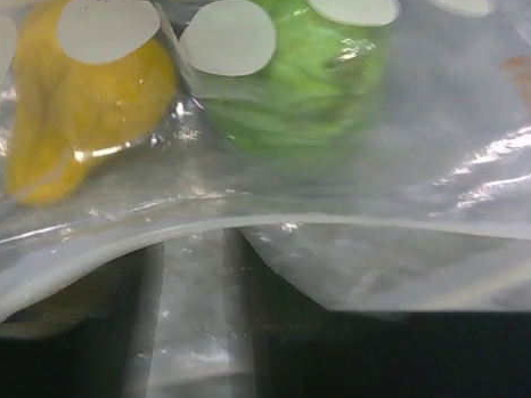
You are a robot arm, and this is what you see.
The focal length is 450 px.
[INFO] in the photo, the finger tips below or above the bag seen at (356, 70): below
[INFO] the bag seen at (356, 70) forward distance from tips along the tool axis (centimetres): 4
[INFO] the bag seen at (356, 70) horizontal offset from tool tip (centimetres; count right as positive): 5
